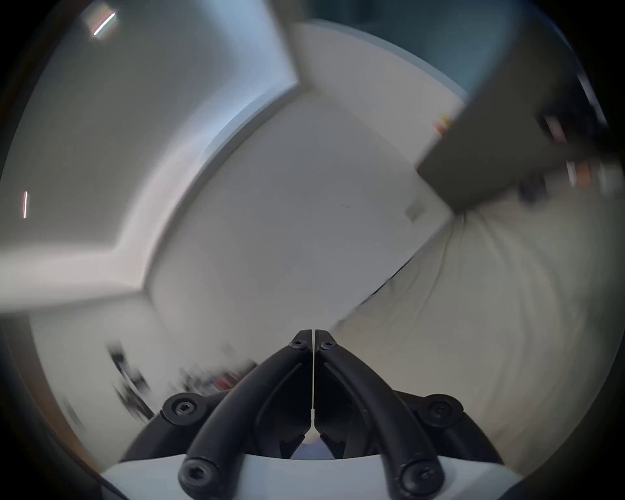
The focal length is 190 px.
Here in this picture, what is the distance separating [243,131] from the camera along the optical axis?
1509 millimetres

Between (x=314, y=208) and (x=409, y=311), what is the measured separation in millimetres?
1044

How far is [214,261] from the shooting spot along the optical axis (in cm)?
167.1

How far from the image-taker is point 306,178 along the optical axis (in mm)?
1477

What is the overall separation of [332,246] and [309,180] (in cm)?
58.3

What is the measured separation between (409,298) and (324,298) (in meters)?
0.754

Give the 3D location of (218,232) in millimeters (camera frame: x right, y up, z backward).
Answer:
(-915, 176, -1657)

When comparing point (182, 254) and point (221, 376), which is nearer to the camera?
point (221, 376)

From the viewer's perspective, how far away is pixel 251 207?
1582mm

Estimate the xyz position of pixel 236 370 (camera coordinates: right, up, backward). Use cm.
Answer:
(-75.7, -118.4, -149.4)

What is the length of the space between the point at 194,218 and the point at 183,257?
46.0 centimetres

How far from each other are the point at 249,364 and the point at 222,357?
354mm

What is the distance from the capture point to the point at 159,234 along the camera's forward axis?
1.696 metres

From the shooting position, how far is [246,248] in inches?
62.72

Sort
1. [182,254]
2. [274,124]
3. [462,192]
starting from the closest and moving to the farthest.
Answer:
[462,192] < [274,124] < [182,254]

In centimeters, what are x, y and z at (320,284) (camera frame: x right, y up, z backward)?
(6.3, -27.2, -146.1)

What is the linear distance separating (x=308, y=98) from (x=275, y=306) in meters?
2.028

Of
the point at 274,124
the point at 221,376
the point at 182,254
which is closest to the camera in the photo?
the point at 221,376

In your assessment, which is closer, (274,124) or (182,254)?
(274,124)

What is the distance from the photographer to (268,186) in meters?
1.549

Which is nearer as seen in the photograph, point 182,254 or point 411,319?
point 411,319

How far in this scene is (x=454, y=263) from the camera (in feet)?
2.281

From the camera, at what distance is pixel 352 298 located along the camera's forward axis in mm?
1411
